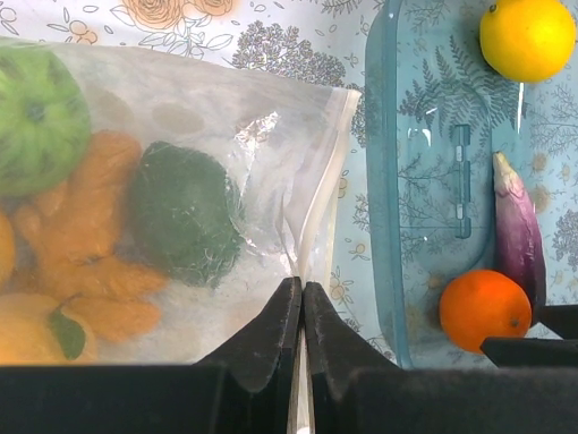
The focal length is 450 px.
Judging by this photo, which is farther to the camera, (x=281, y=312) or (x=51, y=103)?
(x=51, y=103)

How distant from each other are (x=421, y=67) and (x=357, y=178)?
4.46 inches

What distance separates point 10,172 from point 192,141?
0.369ft

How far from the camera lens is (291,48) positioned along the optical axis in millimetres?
339

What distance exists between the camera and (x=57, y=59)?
0.901ft

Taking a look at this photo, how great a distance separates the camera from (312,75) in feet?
1.14

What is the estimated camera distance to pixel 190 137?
12.37 inches

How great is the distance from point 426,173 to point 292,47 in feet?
0.53

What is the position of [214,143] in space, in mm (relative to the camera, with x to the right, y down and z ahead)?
(-52, -52, 321)

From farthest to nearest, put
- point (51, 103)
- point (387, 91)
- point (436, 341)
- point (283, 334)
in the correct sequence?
point (436, 341) > point (387, 91) > point (51, 103) > point (283, 334)

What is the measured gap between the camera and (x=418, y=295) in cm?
40.5

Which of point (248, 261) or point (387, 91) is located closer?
point (387, 91)

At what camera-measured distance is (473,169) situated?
416 mm

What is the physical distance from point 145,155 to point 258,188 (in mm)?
83

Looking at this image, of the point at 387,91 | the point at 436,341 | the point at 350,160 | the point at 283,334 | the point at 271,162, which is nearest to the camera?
the point at 283,334

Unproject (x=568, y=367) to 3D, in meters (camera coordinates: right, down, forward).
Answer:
(0.182, 0.098, 0.275)

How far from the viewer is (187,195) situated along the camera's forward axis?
310 millimetres

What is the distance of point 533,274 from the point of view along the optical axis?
40.3 cm

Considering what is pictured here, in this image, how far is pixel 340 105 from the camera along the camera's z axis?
347 mm

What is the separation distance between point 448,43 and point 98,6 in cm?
28.2

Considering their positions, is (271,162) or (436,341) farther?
(436,341)

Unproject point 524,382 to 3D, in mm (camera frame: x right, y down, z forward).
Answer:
(18, 12, 32)

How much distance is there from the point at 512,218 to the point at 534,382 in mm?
418
